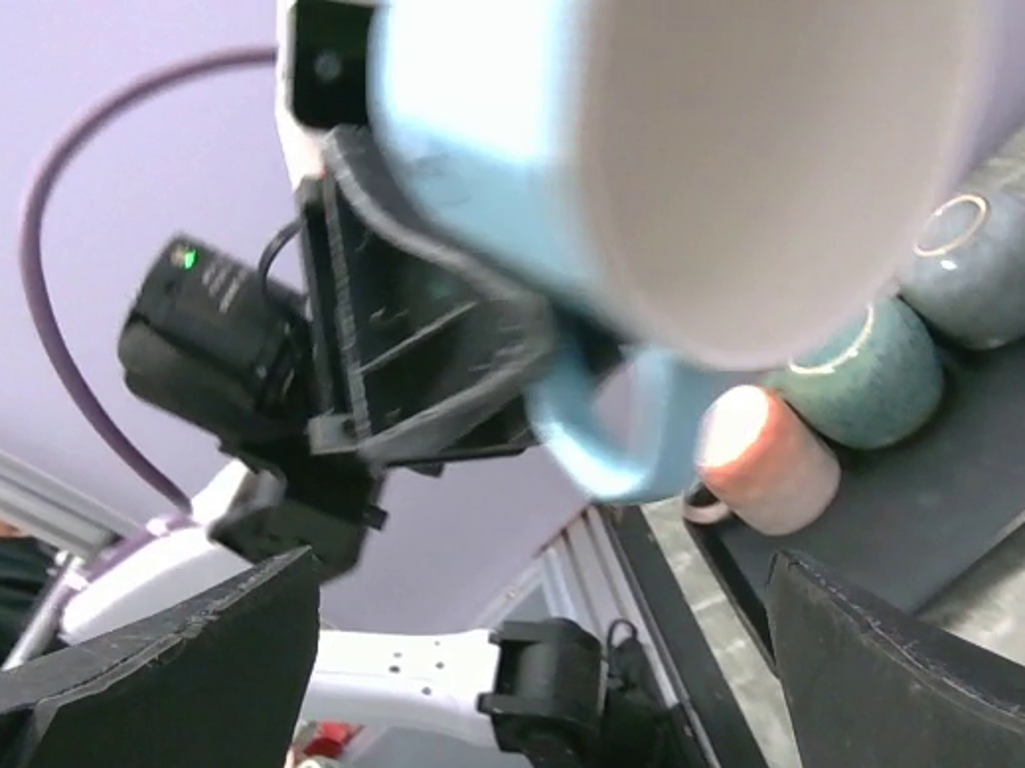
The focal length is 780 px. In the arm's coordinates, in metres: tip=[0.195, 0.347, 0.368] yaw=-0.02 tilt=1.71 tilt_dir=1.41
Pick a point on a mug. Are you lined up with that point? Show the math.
Mug: at (753, 158)
Going straight down, the gripper lands: below the image
Error right in the image ≈ 0.073 m
Error up in the image ≈ 0.015 m
Image right, in the arm's axes = (cos(yaw), sin(yaw)) = (cos(-0.02), sin(-0.02)) = (1.000, -0.020)
Image up, in the arm's axes = (-sin(yaw), cos(yaw)) = (0.020, 1.000)
Move = error right × image right + error up × image up = 0.073 × (1.000, -0.020) + 0.015 × (0.020, 1.000) = (0.073, 0.014) m
New position = tip + move = (0.195, 0.347) + (0.073, 0.014) = (0.268, 0.361) m
Length of the move = √(0.073² + 0.014²) = 0.074 m
Lined up (within 0.02 m)? 0.074 ≥ 0.02, so no
